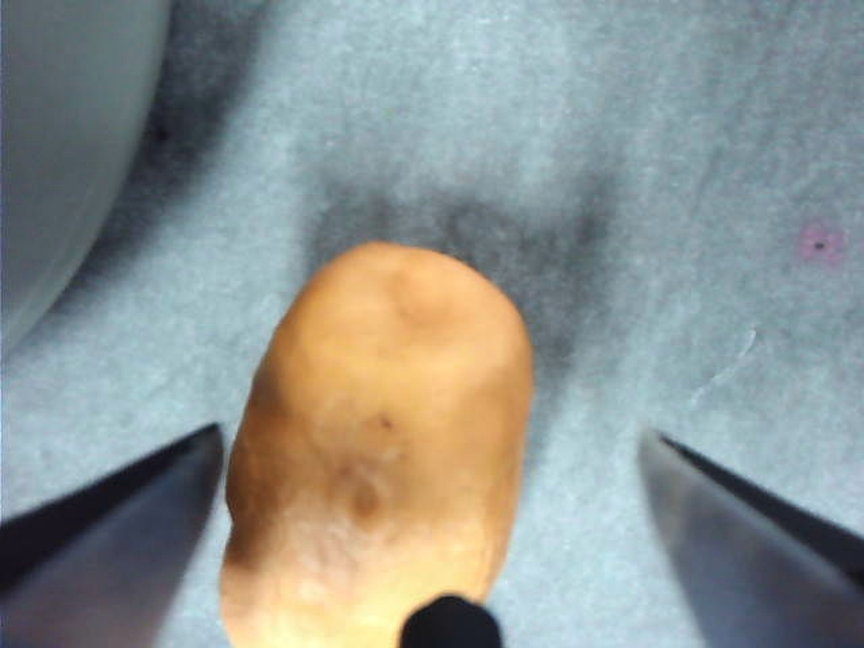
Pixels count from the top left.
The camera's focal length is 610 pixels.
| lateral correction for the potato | left |
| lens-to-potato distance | 4 inches |
